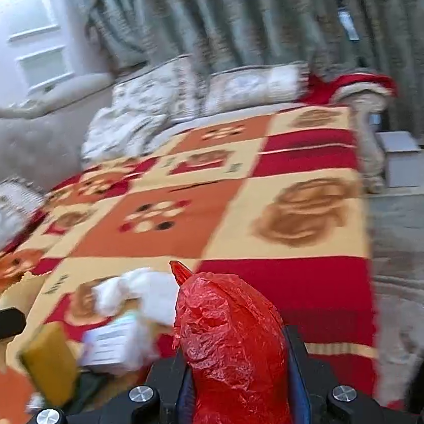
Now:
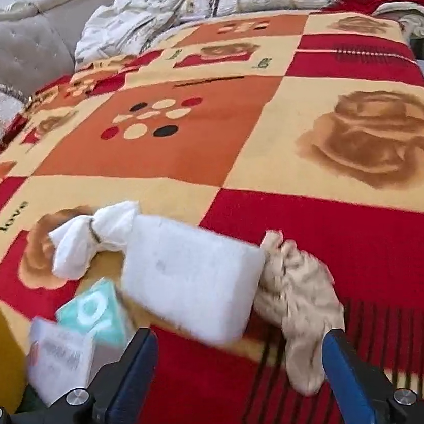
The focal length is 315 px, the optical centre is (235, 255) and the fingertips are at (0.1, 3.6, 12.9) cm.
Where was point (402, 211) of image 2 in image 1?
[309, 258]
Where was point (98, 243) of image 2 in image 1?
[126, 293]
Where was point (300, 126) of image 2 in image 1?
[253, 214]
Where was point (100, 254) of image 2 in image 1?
[127, 300]
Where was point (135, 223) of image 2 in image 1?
[150, 277]
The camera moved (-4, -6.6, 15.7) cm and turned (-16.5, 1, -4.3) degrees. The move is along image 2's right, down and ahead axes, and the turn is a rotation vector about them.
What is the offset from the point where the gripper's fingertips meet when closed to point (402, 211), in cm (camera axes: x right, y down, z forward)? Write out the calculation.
Same point in image 1: (309, 258)
Lens distortion: too large to triangulate
Estimated depth: about 22.2 cm
Right of the camera: about 13.3 cm
Down from the camera: about -3.5 cm
From the fingertips = (right, down, depth) - fingertips = (13.3, -3.5, 22.2) - (0.1, 3.6, 12.9) = (13.2, -7.1, 9.3) cm
Would closing now pinch that exact spot? no
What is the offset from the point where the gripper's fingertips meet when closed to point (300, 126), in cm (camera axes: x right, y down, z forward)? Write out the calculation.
Same point in image 1: (253, 214)
Lens distortion: too large to triangulate
Estimated depth: about 31.5 cm
Right of the camera: about 7.1 cm
Down from the camera: about -14.0 cm
From the fingertips = (right, down, depth) - fingertips = (7.1, -14.0, 31.5) - (0.1, 3.6, 12.9) = (7.0, -17.6, 18.6) cm
Would closing now pinch that exact spot? no
